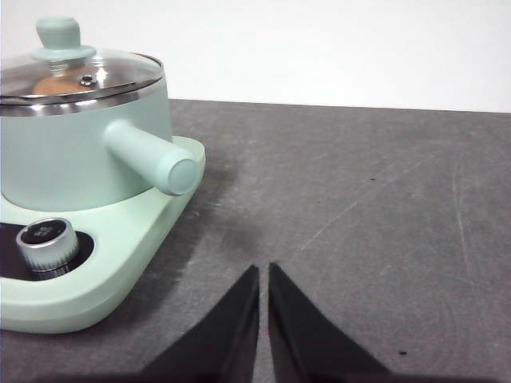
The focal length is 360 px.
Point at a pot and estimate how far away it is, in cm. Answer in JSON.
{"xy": [88, 144], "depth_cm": 26.6}
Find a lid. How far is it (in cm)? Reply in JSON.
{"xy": [66, 71], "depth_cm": 27.0}
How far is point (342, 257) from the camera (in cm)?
32.5
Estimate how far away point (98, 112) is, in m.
0.261
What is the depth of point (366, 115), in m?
0.660
